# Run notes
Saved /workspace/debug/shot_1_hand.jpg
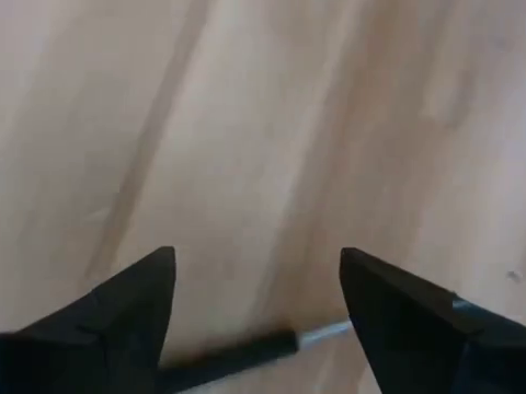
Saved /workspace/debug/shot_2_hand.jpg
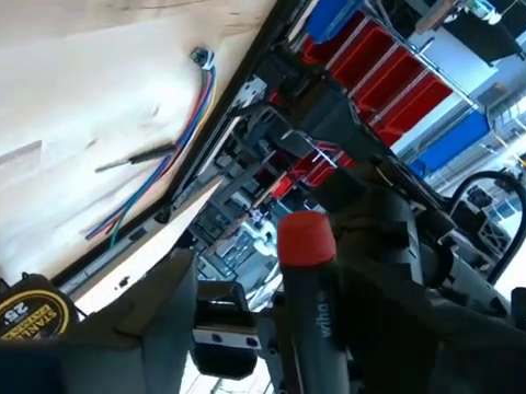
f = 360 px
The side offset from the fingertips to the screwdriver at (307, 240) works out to 9mm right.
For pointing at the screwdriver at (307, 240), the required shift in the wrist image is up.
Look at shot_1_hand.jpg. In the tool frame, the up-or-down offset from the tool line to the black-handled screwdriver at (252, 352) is 37mm down.
